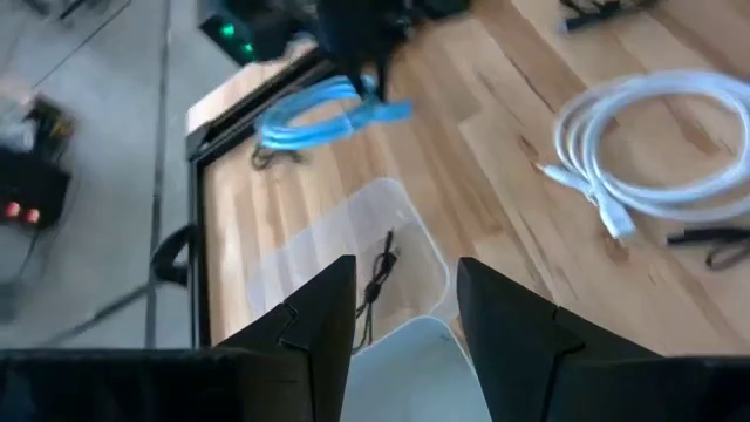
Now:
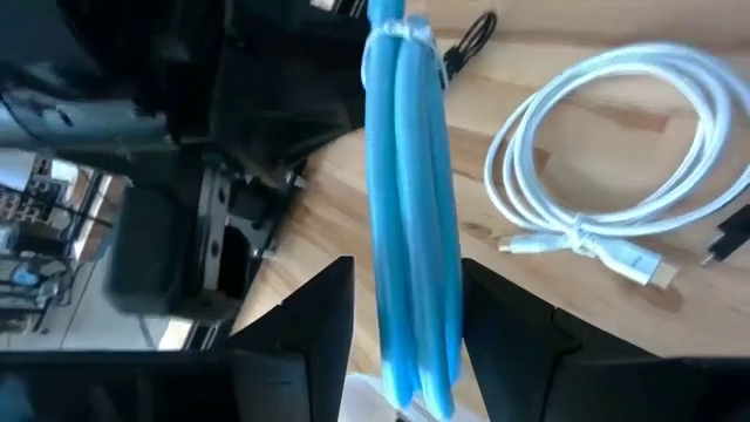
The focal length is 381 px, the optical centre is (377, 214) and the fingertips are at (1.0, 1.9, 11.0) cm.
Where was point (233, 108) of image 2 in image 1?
out of view
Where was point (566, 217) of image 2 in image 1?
[597, 172]
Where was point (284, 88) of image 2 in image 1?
out of view
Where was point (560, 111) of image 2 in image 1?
[653, 102]
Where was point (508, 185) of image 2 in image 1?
[573, 133]
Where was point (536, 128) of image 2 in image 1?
[624, 105]
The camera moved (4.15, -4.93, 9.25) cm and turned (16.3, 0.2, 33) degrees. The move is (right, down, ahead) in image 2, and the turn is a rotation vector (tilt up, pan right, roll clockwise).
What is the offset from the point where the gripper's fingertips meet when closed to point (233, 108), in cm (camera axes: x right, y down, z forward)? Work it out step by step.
In image 1: out of view, so can't triangulate
Depth by eye ≈ 12.5 cm
Right of the camera = (x − centre x) × depth ÷ focal length = (233 − 377) × 12.5 ÷ 381 = -4.7 cm
Down from the camera = (y − centre y) × depth ÷ focal length = (108 − 214) × 12.5 ÷ 381 = -3.5 cm
Offset = (right, down, depth) − fingertips = (-4.7, -3.5, 12.5) − (1.0, 1.9, 11.0) = (-5.7, -5.4, 1.5) cm
Between the fingers? no
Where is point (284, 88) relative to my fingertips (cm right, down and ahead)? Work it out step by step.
In image 1: out of view, so can't triangulate
Depth by eye ≈ 13.4 cm
Right of the camera = (x − centre x) × depth ÷ focal length = (284 − 377) × 13.4 ÷ 381 = -3.3 cm
Down from the camera = (y − centre y) × depth ÷ focal length = (88 − 214) × 13.4 ÷ 381 = -4.4 cm
Offset = (right, down, depth) − fingertips = (-3.3, -4.4, 13.4) − (1.0, 1.9, 11.0) = (-4.3, -6.3, 2.4) cm
Between the fingers? no
